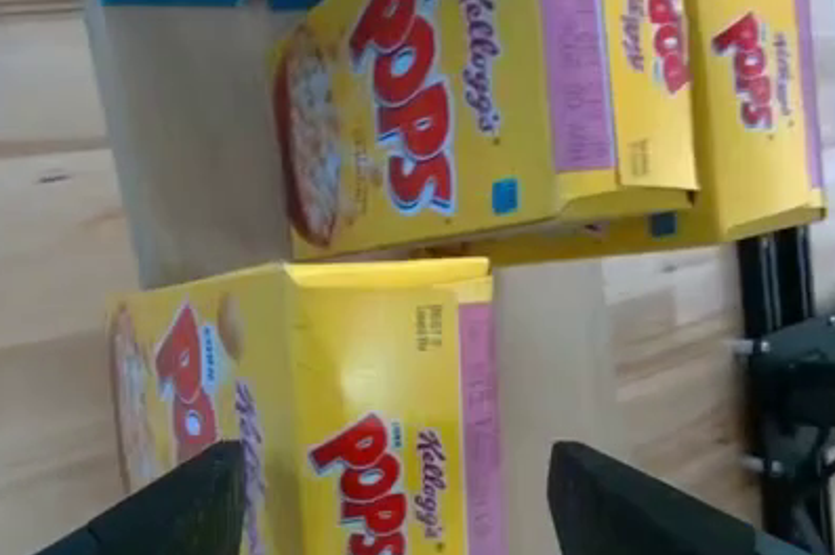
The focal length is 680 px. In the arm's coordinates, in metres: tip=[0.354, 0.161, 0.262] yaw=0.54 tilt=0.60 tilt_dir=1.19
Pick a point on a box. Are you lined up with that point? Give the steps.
Box: at (331, 467)
Going straight down, the gripper lands at: (402, 474)
Gap right in the picture ≈ -0.013 m
Gap up in the picture ≈ 0.002 m
Picture right, in the arm's axes = (cos(yaw), sin(yaw)) = (cos(0.54), sin(0.54)) = (0.858, 0.514)
Picture up, in the arm's axes = (-sin(yaw), cos(yaw)) = (-0.514, 0.858)
Move = gap right × picture right + gap up × picture up = -0.013 × (0.858, 0.514) + 0.002 × (-0.514, 0.858) = (-0.012, -0.005) m
Goal = tip + move = (0.354, 0.161) + (-0.012, -0.005) = (0.342, 0.156) m
Distance to move = √((-0.012)² + (-0.005)²) = 0.013 m
Lined up (within 0.02 m)? 0.013 < 0.02, so yes
